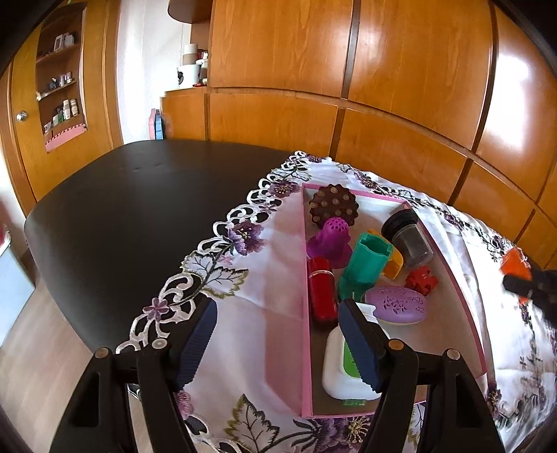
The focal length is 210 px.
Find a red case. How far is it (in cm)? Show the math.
Position in the image: (322, 291)
Opposite edges: (308, 293), (335, 290)
Span in pixels = √((335 − 308)² + (293 − 290)²) = 27 px
Actual span ≈ 2.4 cm
Depth = focal length × actual span / span in pixels = 210 × 2.4 / 27 = 18.7 cm
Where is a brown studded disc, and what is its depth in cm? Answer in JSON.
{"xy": [333, 206], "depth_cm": 25.7}
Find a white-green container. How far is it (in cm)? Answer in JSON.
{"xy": [343, 369], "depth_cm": 11.3}
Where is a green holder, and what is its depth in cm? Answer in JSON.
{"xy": [366, 270], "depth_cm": 19.0}
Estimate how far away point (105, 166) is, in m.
0.451
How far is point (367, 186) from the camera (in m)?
0.407
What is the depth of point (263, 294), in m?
0.203
